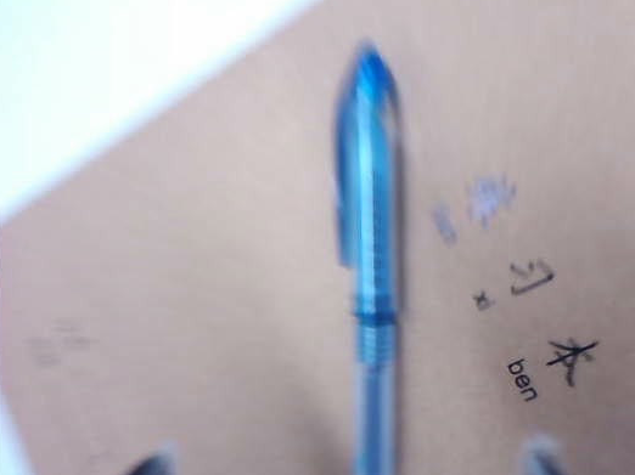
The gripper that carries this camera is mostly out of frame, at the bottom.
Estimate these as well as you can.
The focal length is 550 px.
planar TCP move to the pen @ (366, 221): 0.2 cm right, 1.5 cm up
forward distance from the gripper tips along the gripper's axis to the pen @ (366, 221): 5.9 cm
